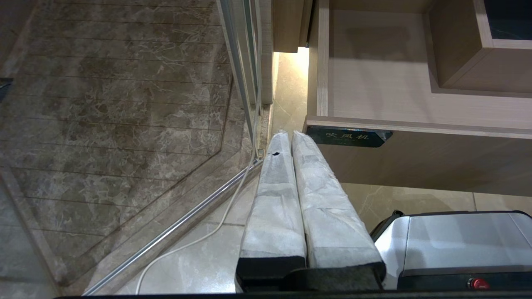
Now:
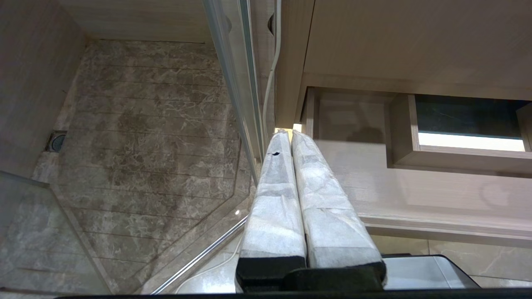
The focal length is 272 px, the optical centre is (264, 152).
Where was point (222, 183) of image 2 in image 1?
[206, 136]
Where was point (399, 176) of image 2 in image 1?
[448, 103]
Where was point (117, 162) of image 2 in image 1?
[74, 112]
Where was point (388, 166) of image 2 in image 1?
[433, 90]
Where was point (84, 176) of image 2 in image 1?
[31, 129]
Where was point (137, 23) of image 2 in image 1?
out of view
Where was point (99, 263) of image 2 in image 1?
[43, 236]
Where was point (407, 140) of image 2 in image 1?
[469, 37]
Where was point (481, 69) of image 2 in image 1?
out of view
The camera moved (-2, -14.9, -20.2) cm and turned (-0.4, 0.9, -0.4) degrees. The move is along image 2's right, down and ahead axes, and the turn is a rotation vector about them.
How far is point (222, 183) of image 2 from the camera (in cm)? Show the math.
Same point in image 1: (206, 136)
Lens distortion: small
Corrected for the turn = (206, 136) rotated by (0.4, -0.9, 0.4) degrees = (202, 134)
Shift in y = 134 − 183 = -49 px
Pixels from centre = 134 − 152 = -18 px
Depth = (focal length × move down − pixels from centre × move ahead) / shift = (272 × (-14.9) − (-18) × (-20.2)) / (-49) = (-4052.8 − 363.6) / (-49) = -4416.4 / (-49) = 90.1 cm
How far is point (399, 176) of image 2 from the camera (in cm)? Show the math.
Same point in image 1: (448, 103)
Lens distortion: small
Corrected for the turn = (448, 103) rotated by (0.4, -0.9, 0.4) degrees = (442, 103)
Shift in y = 103 − 176 = -73 px
Pixels from centre = 103 − 152 = -49 px
Depth = (focal length × move down − pixels from centre × move ahead) / shift = (272 × (-14.9) − (-49) × (-20.2)) / (-73) = (-4052.8 − 989.8) / (-73) = -5042.6 / (-73) = 69.1 cm
